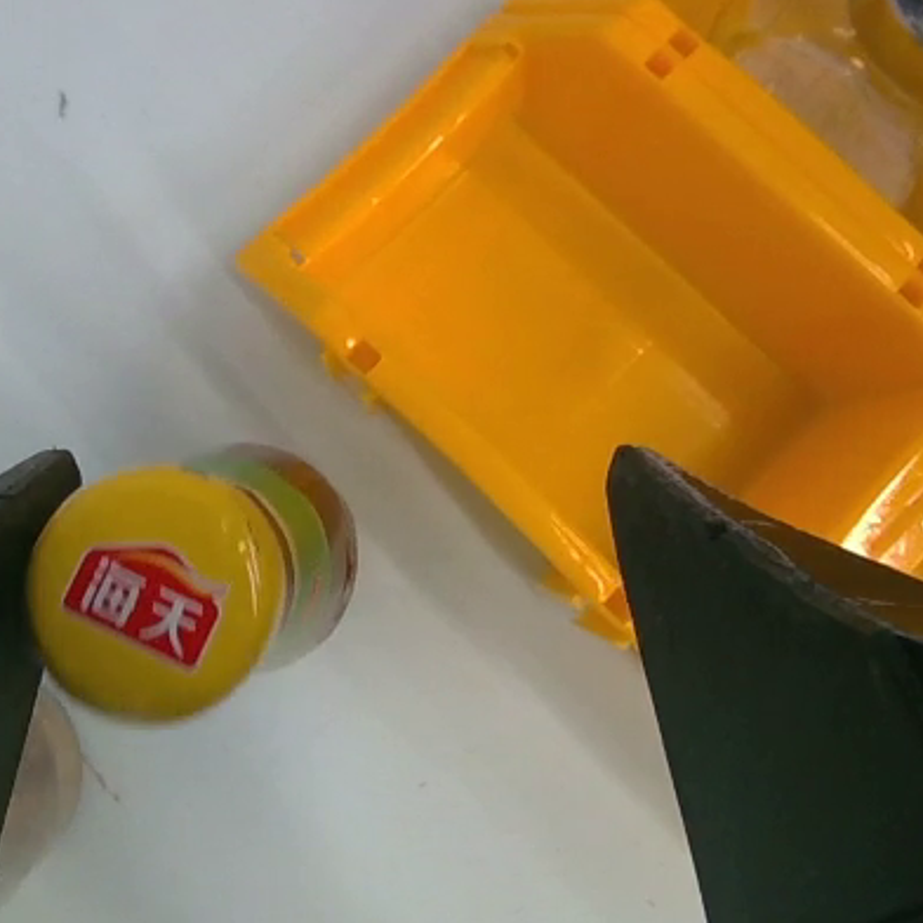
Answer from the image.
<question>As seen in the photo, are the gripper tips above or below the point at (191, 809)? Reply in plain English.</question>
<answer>In the photo, the gripper tips are above the point at (191, 809).</answer>
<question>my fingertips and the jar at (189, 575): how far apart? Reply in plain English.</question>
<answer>It's 4.2 centimeters.</answer>
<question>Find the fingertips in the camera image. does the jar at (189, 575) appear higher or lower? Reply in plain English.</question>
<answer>The jar at (189, 575) is lower in the camera image.</answer>
